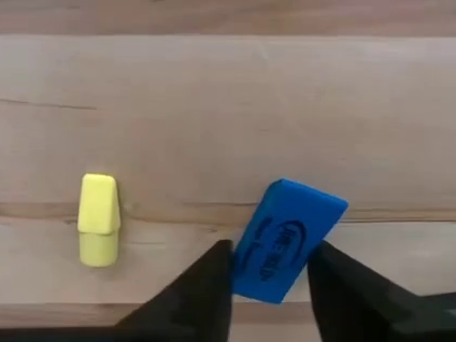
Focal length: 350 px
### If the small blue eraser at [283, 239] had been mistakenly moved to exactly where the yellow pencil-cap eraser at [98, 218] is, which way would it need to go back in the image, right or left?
Right.

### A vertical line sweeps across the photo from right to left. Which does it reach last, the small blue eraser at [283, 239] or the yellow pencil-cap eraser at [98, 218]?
The yellow pencil-cap eraser.

